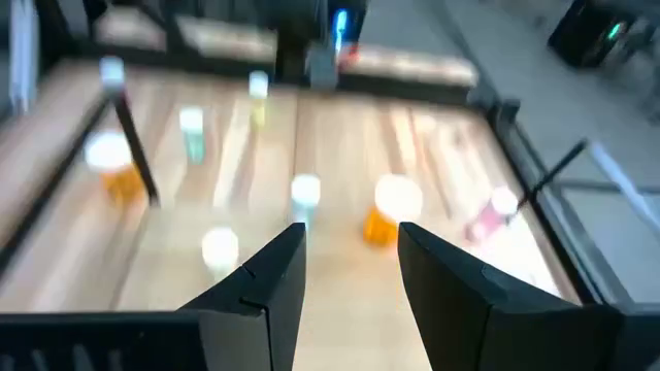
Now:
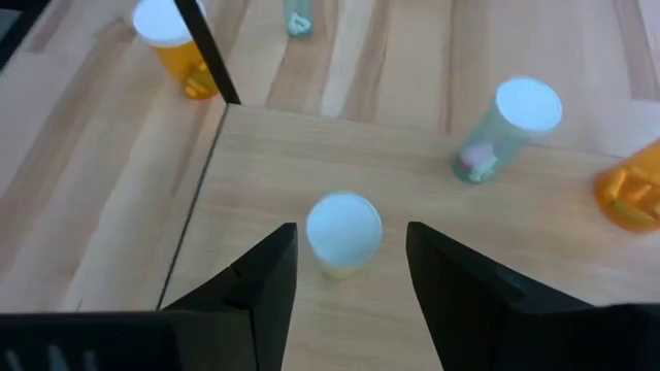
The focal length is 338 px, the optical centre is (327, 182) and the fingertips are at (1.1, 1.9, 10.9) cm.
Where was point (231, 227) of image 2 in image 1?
[157, 275]
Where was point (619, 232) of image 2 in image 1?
[374, 252]
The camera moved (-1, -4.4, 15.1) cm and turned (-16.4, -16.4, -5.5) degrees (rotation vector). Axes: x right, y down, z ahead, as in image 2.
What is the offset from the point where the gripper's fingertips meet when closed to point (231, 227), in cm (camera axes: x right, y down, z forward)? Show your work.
In image 1: (157, 275)
Lens distortion: small
Corrected for the turn = (157, 275) rotated by (16.4, 16.4, 5.5) degrees = (266, 161)
Shift in y = 161 - 227 = -66 px
Pixels from centre = 161 - 182 = -21 px
Depth = (focal length * move down - pixels from centre * move ahead) / shift = (338 * (-4.4) - (-21) * 15.1) / (-66) = (-1487.2 - (-317.1)) / (-66) = -1170.1 / (-66) = 17.7 cm
Right of the camera = (x - centre x) * depth / focal length = (231 - 327) * 17.7 / 338 = -5.0 cm
Down from the camera = (y - centre y) * depth / focal length = (227 - 182) * 17.7 / 338 = 2.4 cm
From the fingertips = (right, down, depth) - fingertips = (-5.0, 2.4, 17.7) - (1.1, 1.9, 10.9) = (-6.1, 0.5, 6.8) cm
Is that point where the fingertips would close? no
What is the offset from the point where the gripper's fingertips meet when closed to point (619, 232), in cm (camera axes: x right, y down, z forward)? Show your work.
In image 1: (374, 252)
Lens distortion: small
Corrected for the turn = (374, 252) rotated by (16.4, 16.4, 5.5) degrees = (475, 165)
Shift in x = 475 - 619 = -144 px
Pixels from centre = 475 - 327 = 148 px
Depth = (focal length * move right - pixels from centre * move ahead) / shift = (338 * (-1) - 148 * 15.1) / (-144) = (-338 - 2234.8) / (-144) = -2572.8 / (-144) = 17.9 cm
Right of the camera: about 15.7 cm
Down from the camera: about 2.6 cm
From the fingertips = (right, down, depth) - fingertips = (15.7, 2.6, 17.9) - (1.1, 1.9, 10.9) = (14.6, 0.7, 7.0) cm
Is that point where the fingertips would close? no
